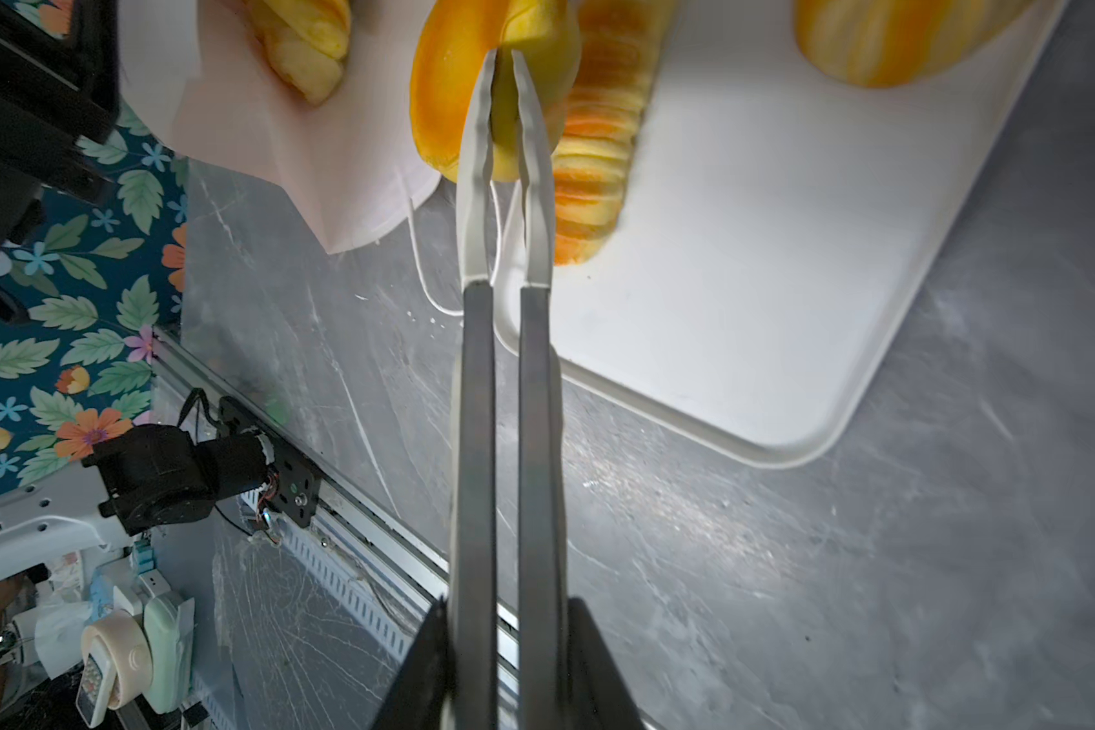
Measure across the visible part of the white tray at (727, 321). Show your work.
Real size ≈ 15.8 cm
Edges: (651, 102), (937, 251)
Apparent size = √((937 - 651)² + (251 - 102)²) = 322 px
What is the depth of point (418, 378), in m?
0.38
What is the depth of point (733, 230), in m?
0.24
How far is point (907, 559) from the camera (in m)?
0.22
